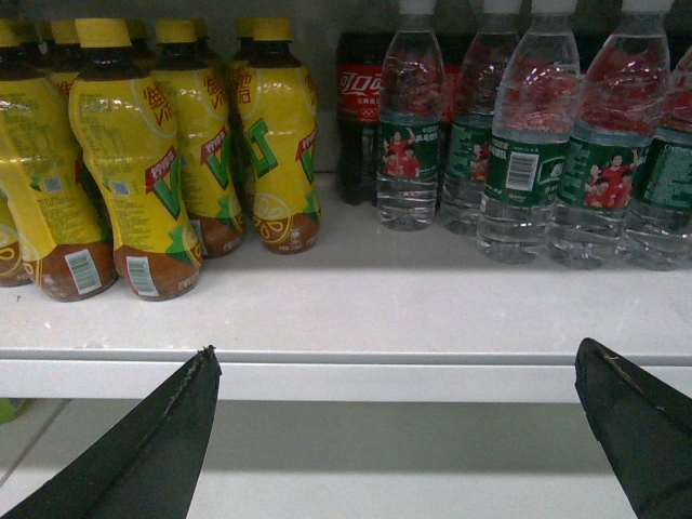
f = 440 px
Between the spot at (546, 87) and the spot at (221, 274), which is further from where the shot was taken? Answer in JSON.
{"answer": "spot at (221, 274)"}
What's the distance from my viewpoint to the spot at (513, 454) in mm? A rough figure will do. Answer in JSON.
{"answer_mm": 522}
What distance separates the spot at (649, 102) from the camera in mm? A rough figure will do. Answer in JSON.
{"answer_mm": 330}
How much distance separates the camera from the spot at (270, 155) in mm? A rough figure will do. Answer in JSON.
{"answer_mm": 373}
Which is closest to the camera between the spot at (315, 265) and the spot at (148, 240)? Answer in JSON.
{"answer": "spot at (148, 240)"}
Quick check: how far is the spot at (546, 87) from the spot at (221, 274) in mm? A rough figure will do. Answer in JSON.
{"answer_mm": 315}
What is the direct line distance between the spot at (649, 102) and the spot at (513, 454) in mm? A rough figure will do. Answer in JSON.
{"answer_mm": 403}
